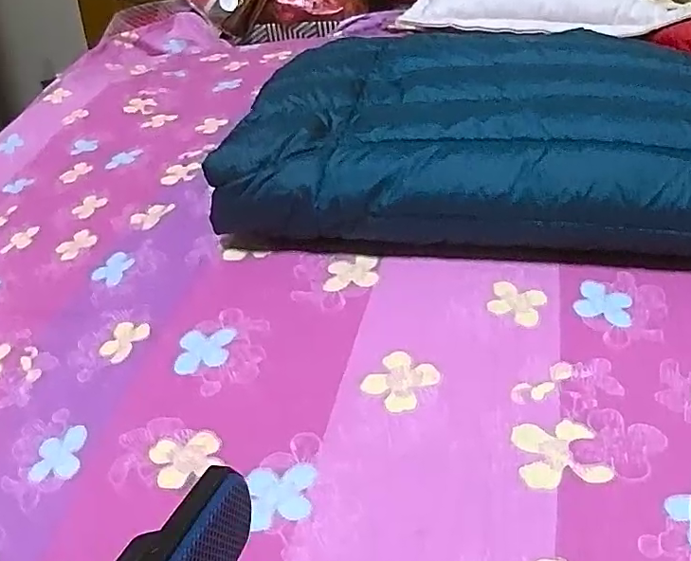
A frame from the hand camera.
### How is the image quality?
The scene is well lit, but the picture looks a little soft and smeared in its fine detail.

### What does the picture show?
A folded dark teal quilted item lies on a bed with a pink and purple floral sheet, with a white pillow-like item and other things behind it and a dark gripper tip at the bottom.

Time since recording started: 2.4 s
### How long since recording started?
It has been 2.4 s since recording started.

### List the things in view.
Floral bedsheet, folded teal quilted item, white pillow-like item, assorted background items, dark gripper tip

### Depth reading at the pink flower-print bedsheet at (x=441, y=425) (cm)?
Estimated at 27.6 centimeters.

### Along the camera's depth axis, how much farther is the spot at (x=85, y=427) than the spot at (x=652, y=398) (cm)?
By about 4.1 centimeters.

